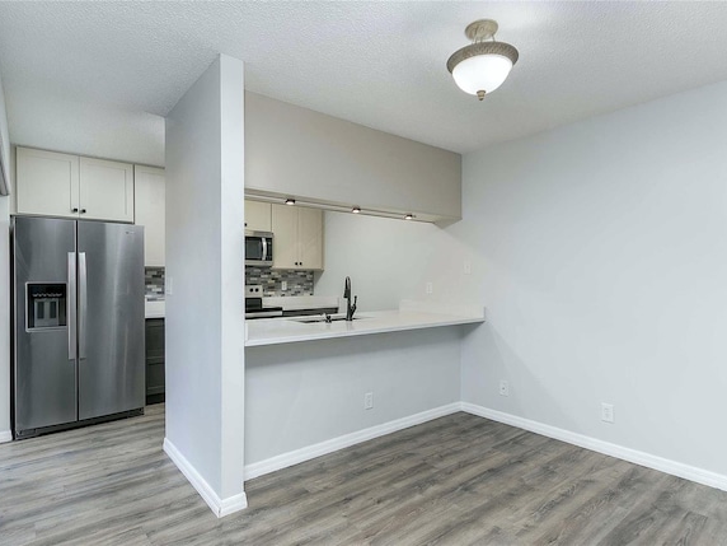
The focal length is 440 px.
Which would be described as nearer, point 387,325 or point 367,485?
point 367,485

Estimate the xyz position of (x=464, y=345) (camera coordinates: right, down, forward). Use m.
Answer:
(0.94, 0.68, 4.07)

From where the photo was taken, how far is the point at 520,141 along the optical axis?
143 inches

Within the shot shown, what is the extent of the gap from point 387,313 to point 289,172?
189 centimetres

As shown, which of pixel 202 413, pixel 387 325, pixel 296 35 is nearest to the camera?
pixel 296 35

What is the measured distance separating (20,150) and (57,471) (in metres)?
2.65

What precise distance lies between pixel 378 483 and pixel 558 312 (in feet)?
6.11

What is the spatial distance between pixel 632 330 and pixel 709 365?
1.52 ft

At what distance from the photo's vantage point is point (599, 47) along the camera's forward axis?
2.19 meters

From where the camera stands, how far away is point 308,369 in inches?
120

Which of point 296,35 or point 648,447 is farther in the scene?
point 648,447

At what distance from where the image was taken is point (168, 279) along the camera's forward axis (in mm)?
3140

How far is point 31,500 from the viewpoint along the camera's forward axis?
2.51m

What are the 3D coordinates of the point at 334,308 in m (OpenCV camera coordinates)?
(-0.39, 0.48, 5.94)

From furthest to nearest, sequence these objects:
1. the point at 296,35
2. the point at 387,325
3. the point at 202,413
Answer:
the point at 387,325
the point at 202,413
the point at 296,35

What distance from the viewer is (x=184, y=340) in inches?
111

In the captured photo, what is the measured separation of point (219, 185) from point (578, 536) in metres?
2.53

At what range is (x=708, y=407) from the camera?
262 cm

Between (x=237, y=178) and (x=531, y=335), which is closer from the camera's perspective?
(x=237, y=178)

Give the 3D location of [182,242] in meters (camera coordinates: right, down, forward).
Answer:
(-1.18, -0.20, 2.86)

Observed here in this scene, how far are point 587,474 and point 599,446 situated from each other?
44cm

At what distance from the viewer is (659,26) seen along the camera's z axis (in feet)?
6.56

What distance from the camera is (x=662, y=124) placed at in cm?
281
